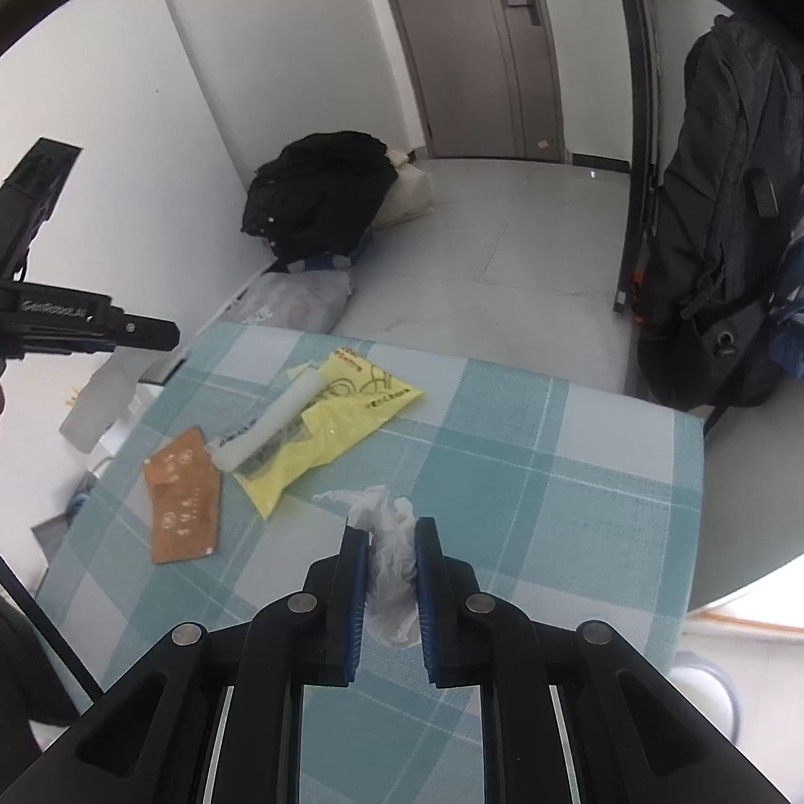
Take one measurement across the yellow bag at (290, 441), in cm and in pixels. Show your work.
Physical size ≈ 11.7 cm
Endpoints: (240, 482), (382, 369)
Size in pixels = sqrt((382 - 240)^2 + (482 - 369)^2) = 181 px
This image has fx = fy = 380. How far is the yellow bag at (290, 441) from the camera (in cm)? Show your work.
Depth = focal length * physical size / size in pixels = 380 * 11.7 / 181 = 24.6 cm
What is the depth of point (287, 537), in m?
0.213
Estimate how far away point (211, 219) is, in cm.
94.0
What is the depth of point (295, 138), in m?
1.123
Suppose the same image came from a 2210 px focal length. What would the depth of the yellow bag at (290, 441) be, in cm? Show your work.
Depth = focal length * physical size / size in pixels = 2210 * 11.7 / 181 = 142.9 cm
